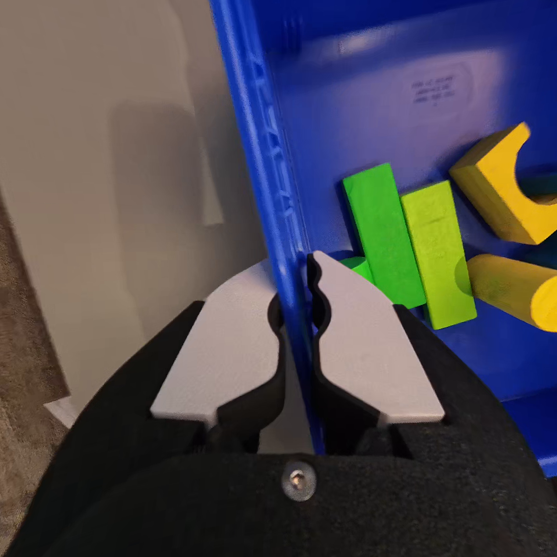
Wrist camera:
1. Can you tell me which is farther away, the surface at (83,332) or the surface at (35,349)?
The surface at (35,349)
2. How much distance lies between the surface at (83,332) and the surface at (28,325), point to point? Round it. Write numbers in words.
Forty-two inches
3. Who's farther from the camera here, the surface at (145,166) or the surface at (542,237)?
The surface at (145,166)
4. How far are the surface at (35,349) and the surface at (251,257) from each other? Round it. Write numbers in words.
Forty-six inches
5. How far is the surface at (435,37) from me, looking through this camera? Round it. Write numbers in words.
Six inches
